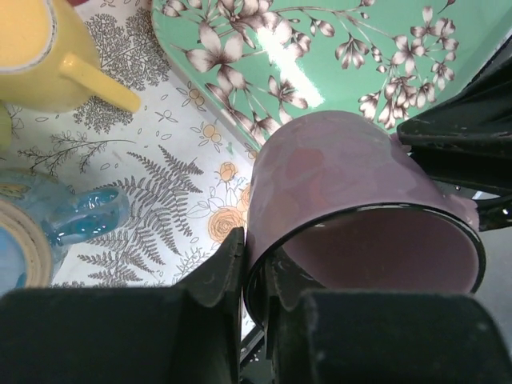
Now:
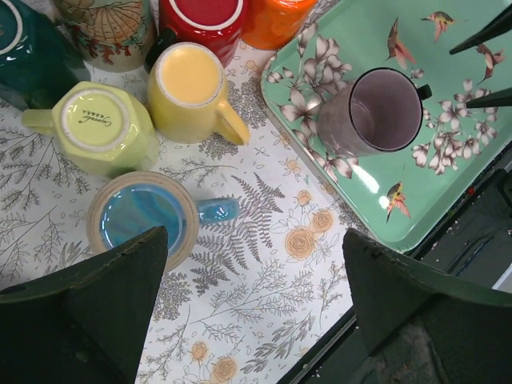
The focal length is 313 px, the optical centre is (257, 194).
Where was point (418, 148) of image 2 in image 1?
[367, 98]
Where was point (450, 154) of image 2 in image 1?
[402, 104]
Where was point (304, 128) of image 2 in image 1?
[222, 81]
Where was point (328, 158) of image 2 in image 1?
[256, 118]
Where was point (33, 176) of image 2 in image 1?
out of view
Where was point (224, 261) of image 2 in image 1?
[132, 259]
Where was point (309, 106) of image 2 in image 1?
[227, 50]
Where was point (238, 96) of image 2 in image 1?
[123, 38]
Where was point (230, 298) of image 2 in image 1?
hidden
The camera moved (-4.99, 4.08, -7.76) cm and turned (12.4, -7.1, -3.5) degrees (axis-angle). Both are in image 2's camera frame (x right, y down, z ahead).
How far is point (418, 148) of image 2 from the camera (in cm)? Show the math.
In image 1: (367, 98)
Lens distortion: small
Without the rotation = (367, 98) rotated by (-12.4, 7.1, 3.5) degrees = (411, 174)
Parallax in y = 174 - 148 = 26 px
Pixels from centre = 174 - 194 = -20 px
Depth = (focal length × move down - pixels from centre × move ahead) / parallax = (313 × 4.08 - (-20) × (-7.76)) / 26 = (1277.04 - 155.2) / 26 = 1121.84 / 26 = 43.1 cm
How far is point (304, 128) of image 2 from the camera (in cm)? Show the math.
In image 1: (222, 81)
Lens distortion: small
Without the rotation = (222, 81) rotated by (-12.4, 7.1, 3.5) degrees = (266, 153)
Parallax in x = 266 - 304 = -38 px
Pixels from centre = 266 - 257 = 9 px
Depth = (focal length × move right - pixels from centre × move ahead) / parallax = (313 × (-4.99) - 9 × (-7.76)) / (-38) = (-1561.87 - (-69.84)) / (-38) = -1492.03 / (-38) = 39.3 cm
